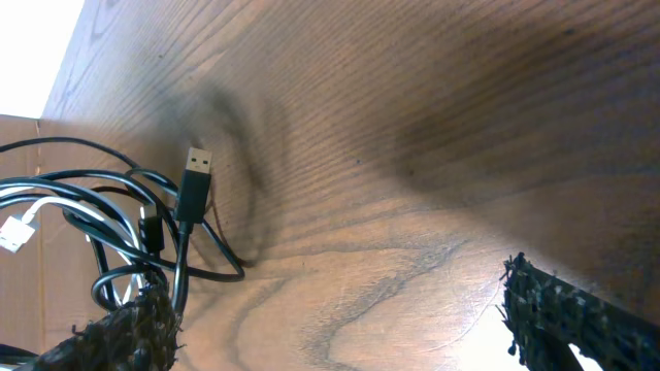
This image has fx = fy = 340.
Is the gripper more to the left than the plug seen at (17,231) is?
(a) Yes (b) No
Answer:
b
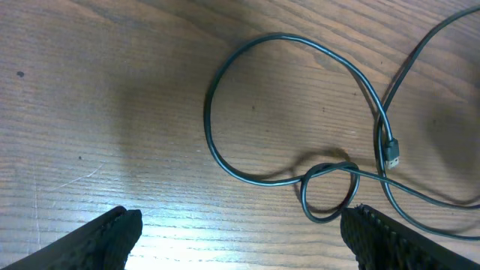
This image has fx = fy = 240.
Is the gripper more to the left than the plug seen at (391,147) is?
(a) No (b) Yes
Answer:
b
